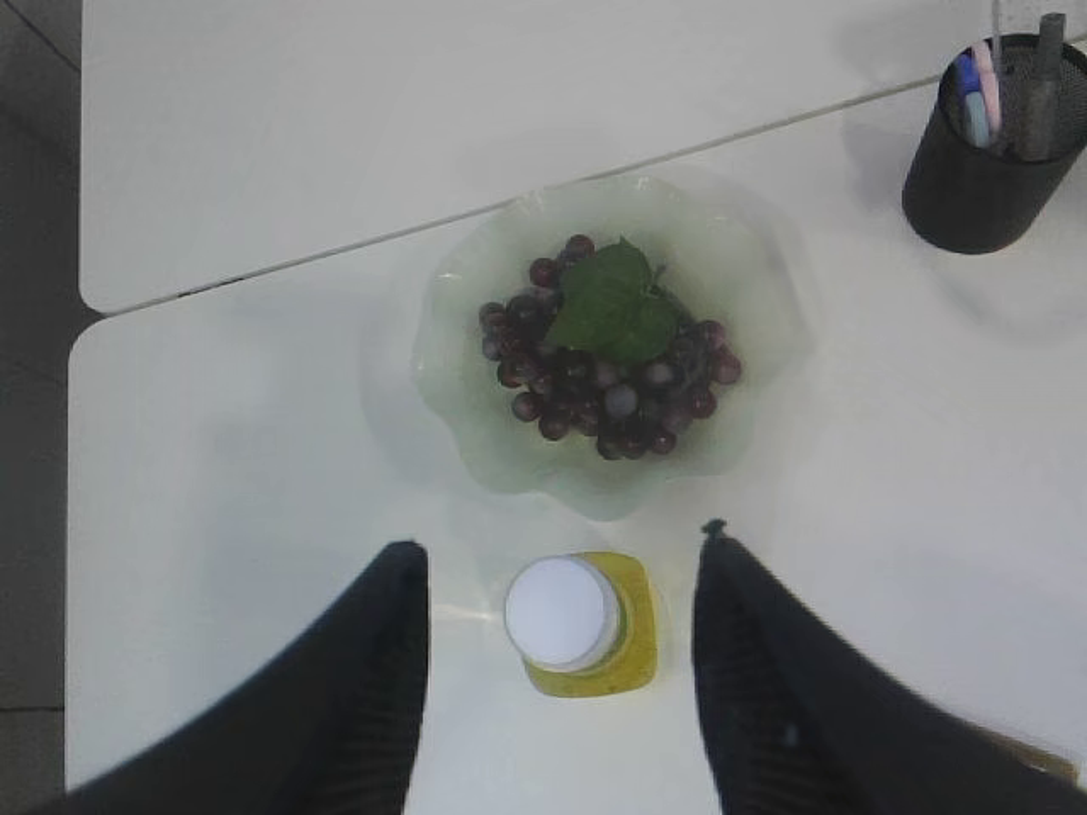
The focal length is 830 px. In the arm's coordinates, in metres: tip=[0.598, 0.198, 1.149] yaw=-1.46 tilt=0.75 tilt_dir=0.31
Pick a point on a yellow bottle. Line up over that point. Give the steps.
Yellow bottle: at (580, 610)
Going straight down, the gripper lands at: (660, 667)
Offset right in the image ≈ -0.023 m
Offset up in the image ≈ 0.017 m
Image right, in the arm's axes = (cos(yaw), sin(yaw)) = (cos(-1.46), sin(-1.46)) = (0.111, -0.994)
Image up, in the arm's axes = (-sin(yaw), cos(yaw)) = (0.994, 0.111)
Move = offset right × image right + offset up × image up = -0.023 × (0.111, -0.994) + 0.017 × (0.994, 0.111) = (0.014, 0.025) m
Goal = tip + move = (0.598, 0.198) + (0.014, 0.025) = (0.612, 0.223) m
Distance to move = √(0.014² + 0.025²) = 0.029 m
Lined up to begin with (within 0.02 m)? 0.029 ≥ 0.02, so no
